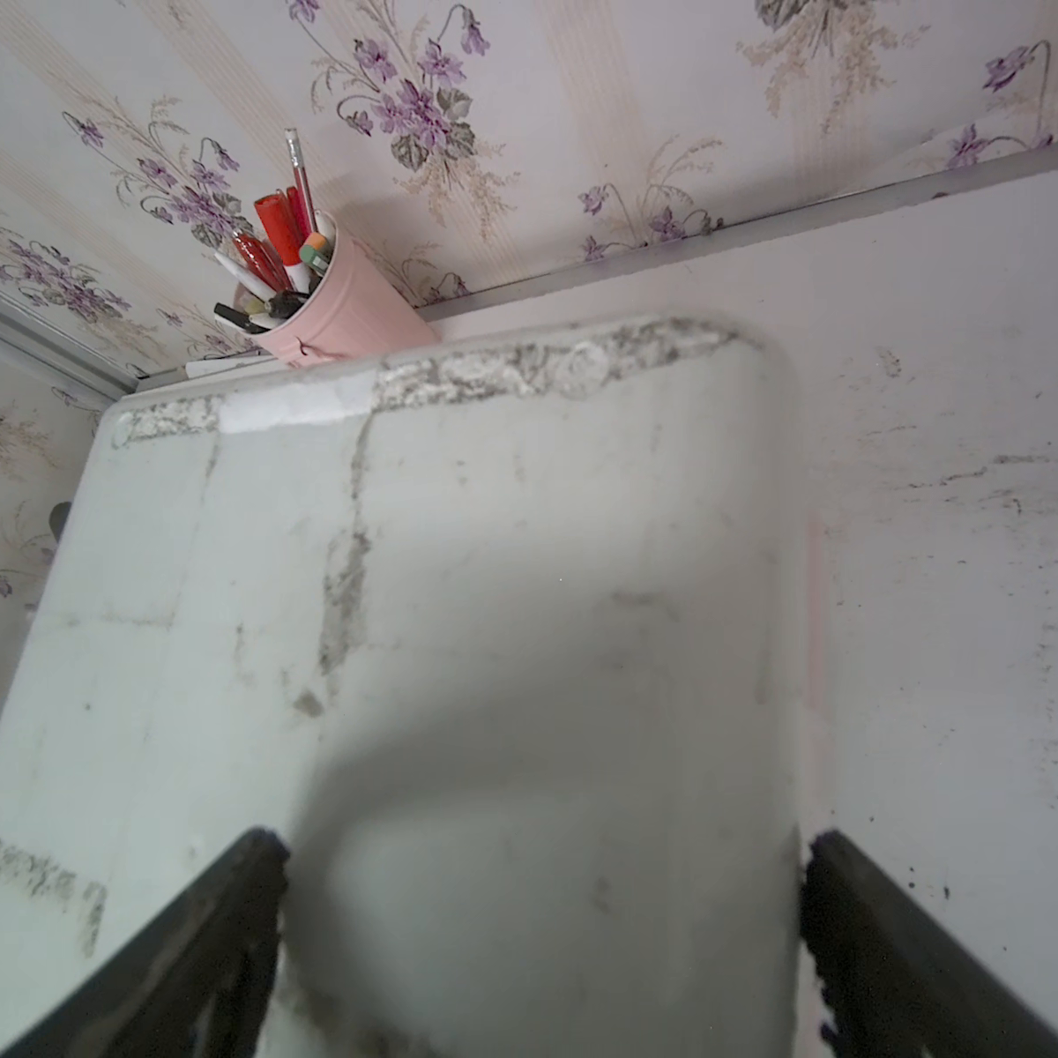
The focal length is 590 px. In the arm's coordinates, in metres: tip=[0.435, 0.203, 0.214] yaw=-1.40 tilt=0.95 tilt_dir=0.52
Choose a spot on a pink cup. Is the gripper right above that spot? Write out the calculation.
Pink cup: at (353, 321)
Going straight down, the gripper lands at: (535, 864)
Error right in the image ~ -0.193 m
Error up in the image ~ 0.274 m
Image right, in the arm's axes = (cos(yaw), sin(yaw)) = (cos(-1.40), sin(-1.40)) = (0.170, -0.985)
Image up, in the arm's axes = (-sin(yaw), cos(yaw)) = (0.985, 0.170)
Move = error right * image right + error up * image up = -0.193 * (0.170, -0.985) + 0.274 * (0.985, 0.170) = (0.237, 0.237) m
New position = tip + move = (0.435, 0.203) + (0.237, 0.237) = (0.672, 0.440) m
Length of the move = sqrt(0.237**2 + 0.237**2) = 0.335 m
Lined up (within 0.02 m)? 0.335 >= 0.02, so no
